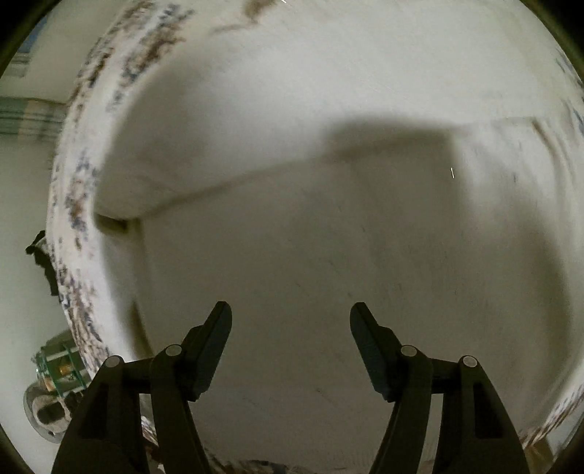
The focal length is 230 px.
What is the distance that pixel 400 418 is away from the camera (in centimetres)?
4.3

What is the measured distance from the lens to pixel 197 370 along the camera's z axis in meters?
0.067

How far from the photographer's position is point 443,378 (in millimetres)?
56

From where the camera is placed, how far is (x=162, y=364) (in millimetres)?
62

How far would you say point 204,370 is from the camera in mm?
72

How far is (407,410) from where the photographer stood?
0.146 feet

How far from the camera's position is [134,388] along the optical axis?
0.056 meters

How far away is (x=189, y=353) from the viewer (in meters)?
0.070
